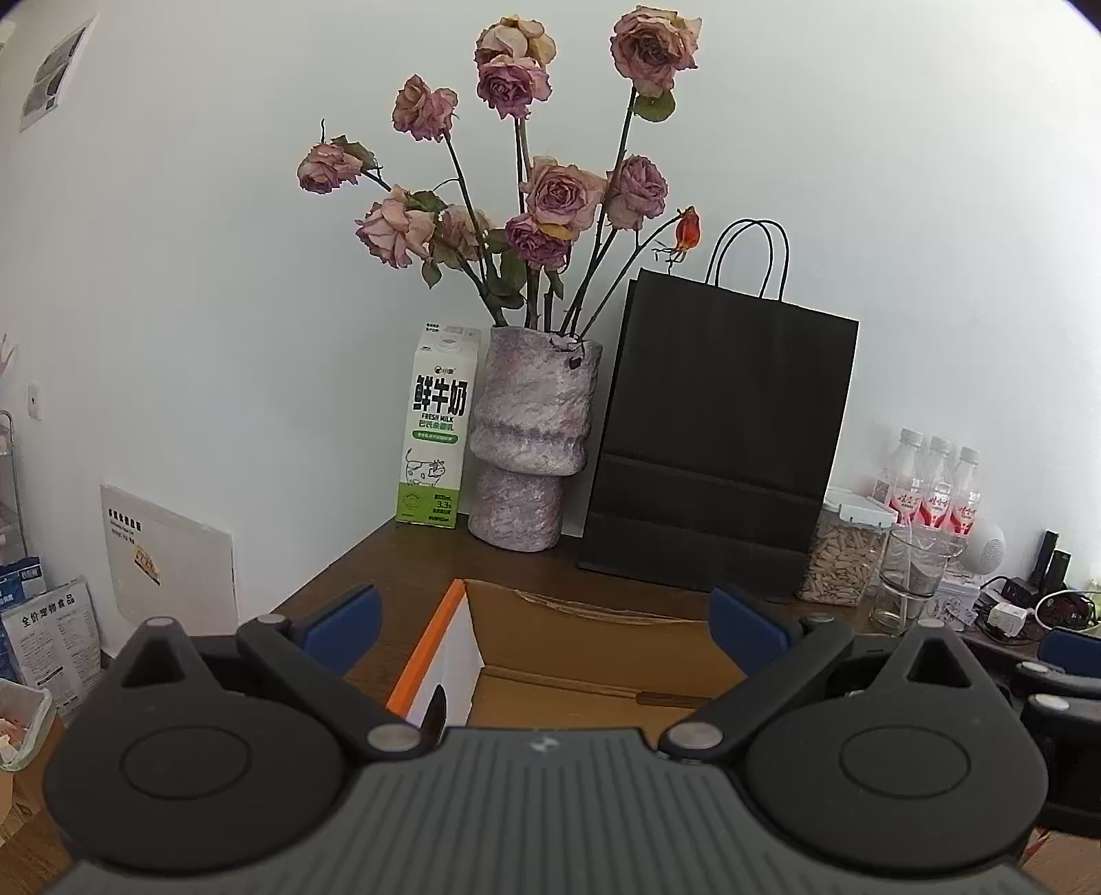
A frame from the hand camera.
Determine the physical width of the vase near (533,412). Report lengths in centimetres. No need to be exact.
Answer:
roughly 13 cm
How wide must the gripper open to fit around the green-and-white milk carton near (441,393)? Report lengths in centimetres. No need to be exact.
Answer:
roughly 7 cm
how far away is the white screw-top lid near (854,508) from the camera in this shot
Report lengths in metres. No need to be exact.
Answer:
roughly 0.51 m
